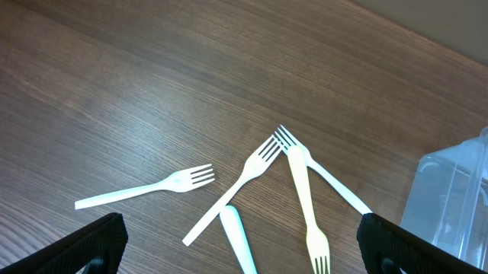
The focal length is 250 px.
Q1. If the image were rotated a full 360 degrees, which side would the container at pixel <444, 218> be on, left or right?
A1. Right

Q2. Suppose the long fork at pixel <263, 156> gets towed away from the angled fork at pixel <185, 180>. Which side of the long fork at pixel <263, 156> is at the front, left or right?
A2. Right

Q3. If the long fork at pixel <263, 156> is towed to the left on screen, is it being pulled toward the angled fork at pixel <185, 180>?
A3. Yes

